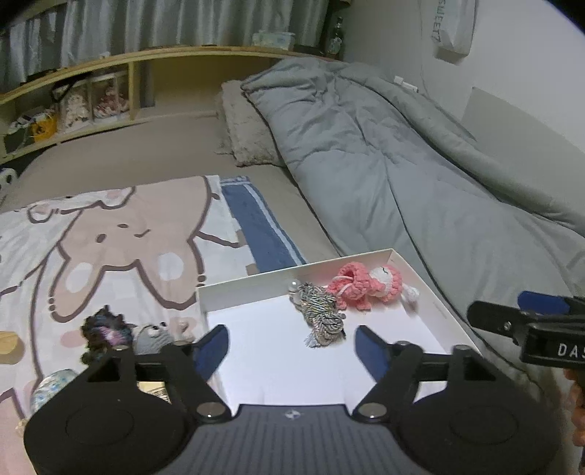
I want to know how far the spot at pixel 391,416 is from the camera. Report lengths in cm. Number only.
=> 5.7
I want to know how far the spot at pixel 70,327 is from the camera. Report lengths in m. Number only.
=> 0.281
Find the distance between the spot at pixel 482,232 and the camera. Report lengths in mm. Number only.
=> 360
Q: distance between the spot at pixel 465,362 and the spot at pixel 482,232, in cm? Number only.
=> 38.3
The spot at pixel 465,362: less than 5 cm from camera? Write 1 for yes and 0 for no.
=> 0
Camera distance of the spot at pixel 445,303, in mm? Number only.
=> 359
